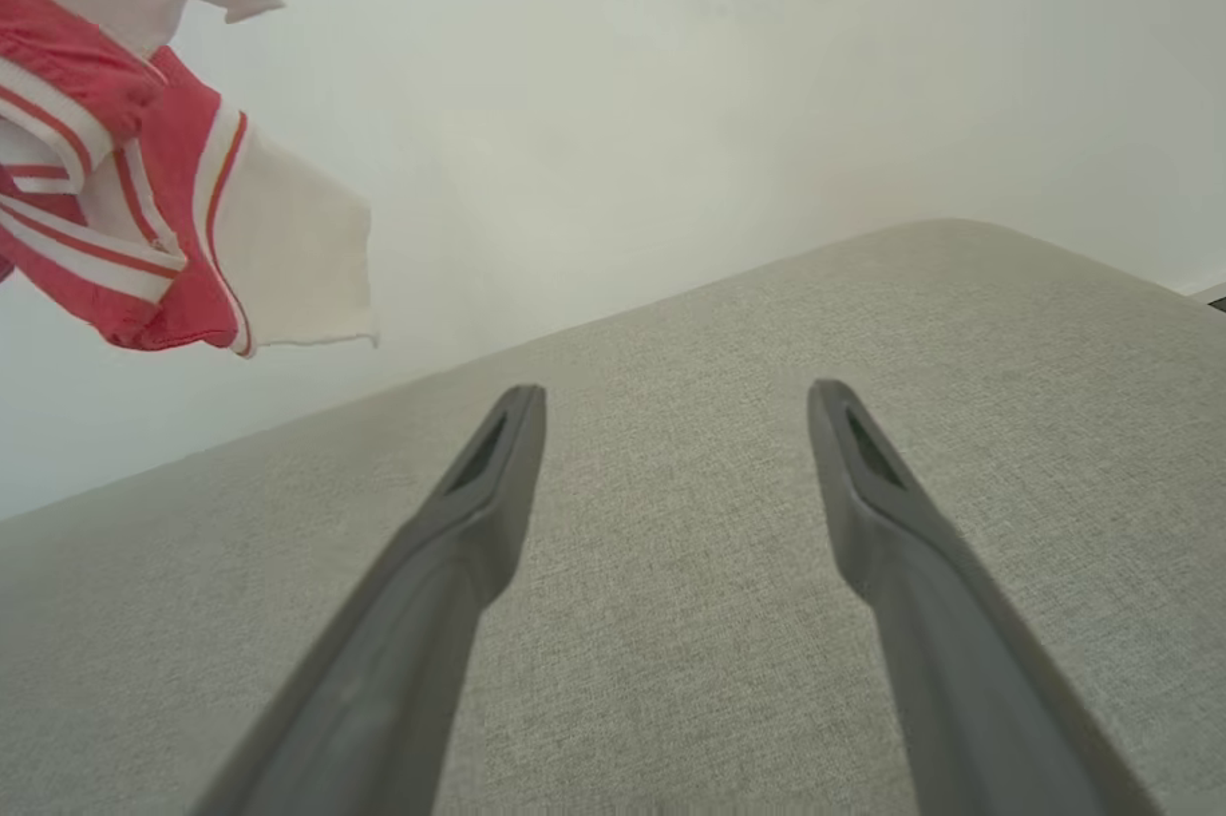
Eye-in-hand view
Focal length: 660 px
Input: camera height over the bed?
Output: ~7.3 inches
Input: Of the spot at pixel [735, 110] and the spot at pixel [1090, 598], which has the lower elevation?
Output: The spot at pixel [1090, 598]
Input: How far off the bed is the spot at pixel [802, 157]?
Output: ~0.9 inches
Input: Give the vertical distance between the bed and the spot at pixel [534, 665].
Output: ~0.0 inches
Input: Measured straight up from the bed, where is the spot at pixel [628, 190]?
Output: ~1.4 inches
